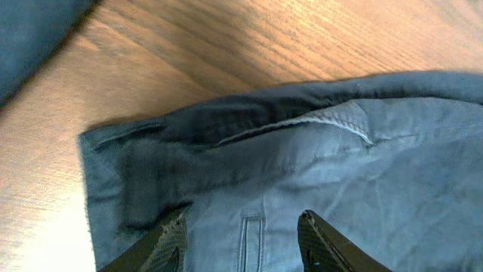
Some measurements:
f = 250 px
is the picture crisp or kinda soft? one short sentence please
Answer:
it's kinda soft and blurry, with little fine detail showing.
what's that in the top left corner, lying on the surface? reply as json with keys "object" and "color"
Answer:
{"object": "piece of fabric", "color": "dark blue"}
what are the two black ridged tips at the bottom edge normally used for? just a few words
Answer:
gripping and picking things up
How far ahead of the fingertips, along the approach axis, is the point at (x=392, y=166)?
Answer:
Close to 15.3 centimetres.
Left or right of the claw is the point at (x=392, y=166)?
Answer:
From what I can see, right.
